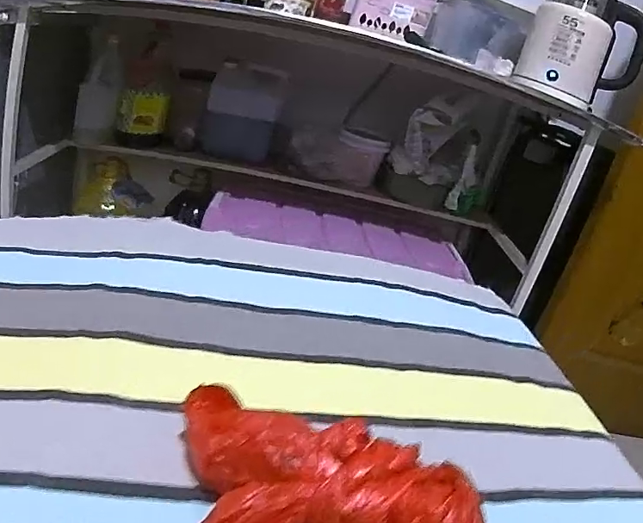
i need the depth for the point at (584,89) Relative to the camera, the point at (584,89) sits at a depth of 811 millimetres.
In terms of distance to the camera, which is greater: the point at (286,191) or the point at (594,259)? For the point at (286,191) versus the point at (594,259), the deeper object is the point at (286,191).
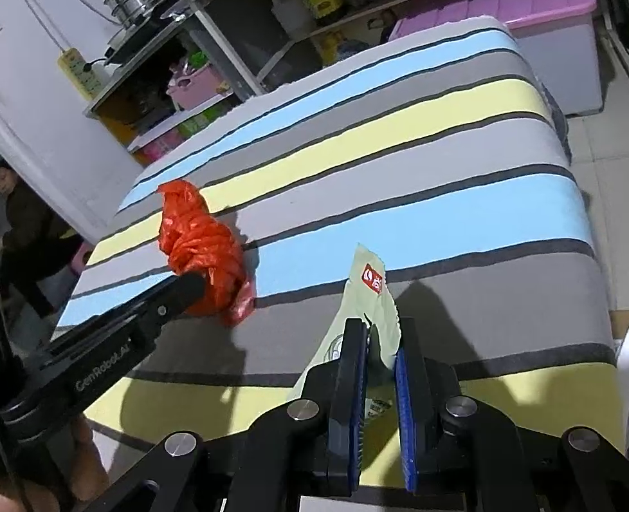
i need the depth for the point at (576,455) Relative to the camera, the point at (576,455) sits at a depth of 57 millimetres.
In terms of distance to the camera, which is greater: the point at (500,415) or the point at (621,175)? For the point at (500,415) versus the point at (621,175), the deeper object is the point at (621,175).
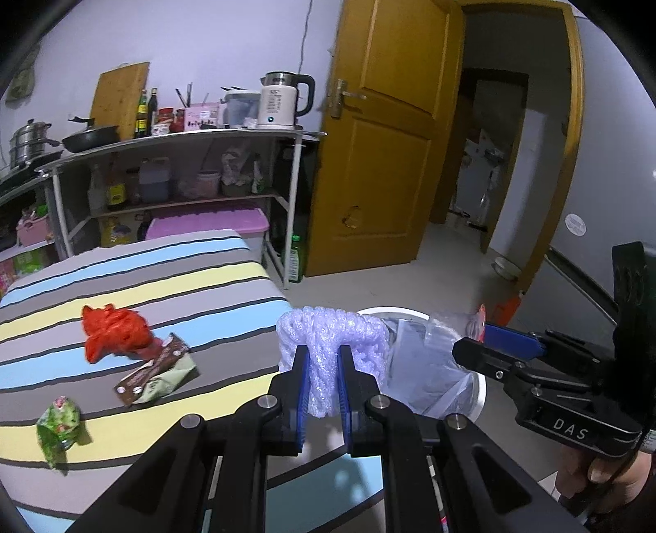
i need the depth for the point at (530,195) Relative to the camera, the point at (530,195) sits at a depth of 1618 millimetres.
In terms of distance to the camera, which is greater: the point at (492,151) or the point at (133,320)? For the point at (492,151) versus the point at (133,320), the deeper object is the point at (492,151).
